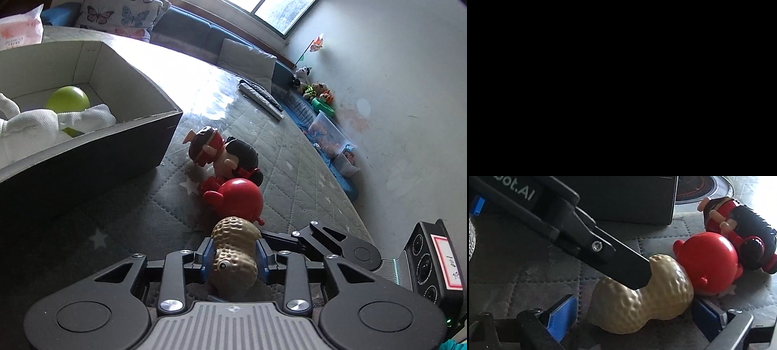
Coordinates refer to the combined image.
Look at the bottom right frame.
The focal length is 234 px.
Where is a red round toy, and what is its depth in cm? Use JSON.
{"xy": [709, 263], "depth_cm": 15.3}
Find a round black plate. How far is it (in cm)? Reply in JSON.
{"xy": [696, 181], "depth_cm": 38.5}
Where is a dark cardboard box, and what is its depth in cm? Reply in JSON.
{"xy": [602, 201], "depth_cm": 24.8}
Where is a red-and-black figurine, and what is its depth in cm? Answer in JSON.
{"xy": [744, 226], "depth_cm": 18.5}
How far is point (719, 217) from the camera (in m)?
0.217
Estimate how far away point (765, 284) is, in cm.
19.4
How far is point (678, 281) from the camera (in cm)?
13.2
